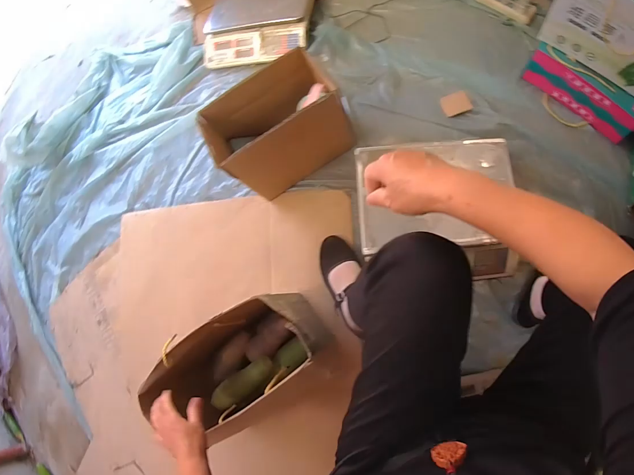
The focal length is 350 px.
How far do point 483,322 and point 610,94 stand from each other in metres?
0.673

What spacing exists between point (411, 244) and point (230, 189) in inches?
25.36

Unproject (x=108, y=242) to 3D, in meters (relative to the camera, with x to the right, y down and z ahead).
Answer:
(-0.665, 0.016, 0.969)

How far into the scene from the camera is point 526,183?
29.21 inches

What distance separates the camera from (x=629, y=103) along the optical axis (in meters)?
0.567

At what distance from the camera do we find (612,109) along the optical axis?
0.600 metres

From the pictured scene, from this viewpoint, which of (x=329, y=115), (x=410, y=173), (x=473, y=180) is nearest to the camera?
(x=473, y=180)

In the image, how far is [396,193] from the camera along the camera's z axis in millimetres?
339

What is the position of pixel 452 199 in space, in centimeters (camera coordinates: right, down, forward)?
(11.8, -3.4, 29.1)

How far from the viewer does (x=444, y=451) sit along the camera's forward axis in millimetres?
278

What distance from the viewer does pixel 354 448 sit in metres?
0.416

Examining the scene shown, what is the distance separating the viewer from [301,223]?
33.01 inches

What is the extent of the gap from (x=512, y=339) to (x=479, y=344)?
0.256 feet

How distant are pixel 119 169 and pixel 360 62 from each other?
83.5 centimetres

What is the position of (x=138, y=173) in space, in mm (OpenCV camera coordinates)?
(-565, -193, 984)

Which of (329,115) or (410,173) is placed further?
(329,115)

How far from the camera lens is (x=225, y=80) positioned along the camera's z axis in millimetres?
960

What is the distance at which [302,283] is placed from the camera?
0.816 metres

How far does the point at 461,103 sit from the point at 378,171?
0.571 m

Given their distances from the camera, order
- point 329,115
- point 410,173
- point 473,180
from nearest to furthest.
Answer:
point 473,180 < point 410,173 < point 329,115

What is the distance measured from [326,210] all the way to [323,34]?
51.3 cm
